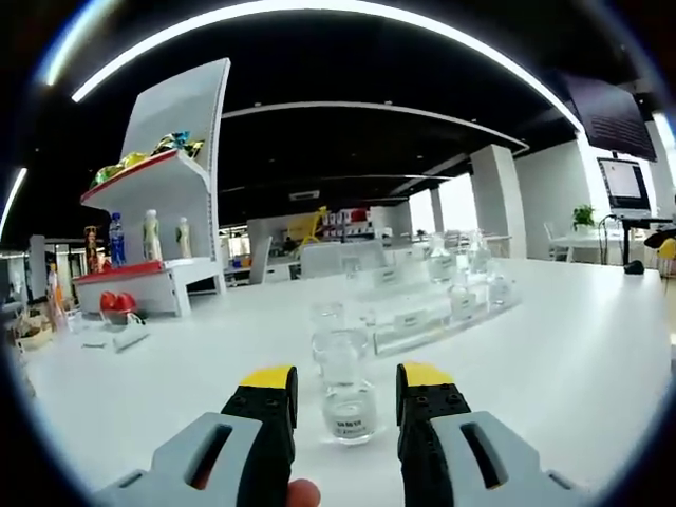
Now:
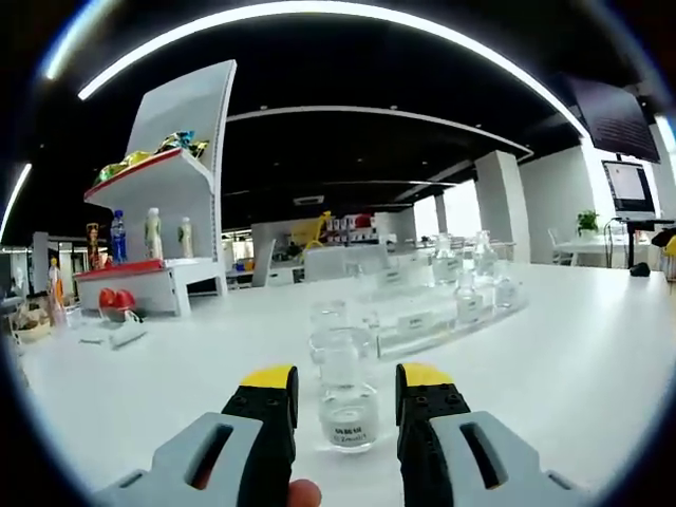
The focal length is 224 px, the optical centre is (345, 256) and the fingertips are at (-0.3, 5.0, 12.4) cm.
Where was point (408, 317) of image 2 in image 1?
[403, 315]
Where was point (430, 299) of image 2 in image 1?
[425, 297]
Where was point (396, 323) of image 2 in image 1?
[392, 320]
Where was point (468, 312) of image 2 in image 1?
[461, 309]
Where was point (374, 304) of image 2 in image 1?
[371, 303]
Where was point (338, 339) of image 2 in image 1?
[338, 341]
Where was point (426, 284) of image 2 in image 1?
[421, 282]
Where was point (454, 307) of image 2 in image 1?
[448, 305]
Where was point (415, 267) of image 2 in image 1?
[410, 266]
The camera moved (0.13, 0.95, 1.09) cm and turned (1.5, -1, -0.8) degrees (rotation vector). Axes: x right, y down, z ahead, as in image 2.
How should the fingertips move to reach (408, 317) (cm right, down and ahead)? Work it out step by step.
Match in image 1: (403, 315)
Lens distortion: small
Corrected for the turn = (403, 315) rotated by (-1.5, 1, 0.8) degrees = (407, 322)
Disparity in y = 322 − 317 = 5 px, too small to triangulate
Estimated depth ≈ 27.5 cm
Right of the camera ≈ 8.2 cm
Down from the camera ≈ 7.9 cm
From the fingertips = (right, down, depth) − fingertips = (8.2, 7.9, 27.5) − (-0.3, 5.0, 12.4) = (8.5, 2.9, 15.1) cm
Between the fingers? no
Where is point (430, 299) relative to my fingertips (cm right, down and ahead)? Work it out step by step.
Match in image 1: (425, 297)
Lens distortion: small
Corrected for the turn = (425, 297) rotated by (-1.5, 1, 0.8) degrees = (429, 305)
Disparity in y = 305 − 299 = 6 px, too small to triangulate
Estimated depth ≈ 30.9 cm
Right of the camera ≈ 12.6 cm
Down from the camera ≈ 6.3 cm
From the fingertips = (right, down, depth) − fingertips = (12.6, 6.3, 30.9) − (-0.3, 5.0, 12.4) = (12.9, 1.3, 18.5) cm
Between the fingers? no
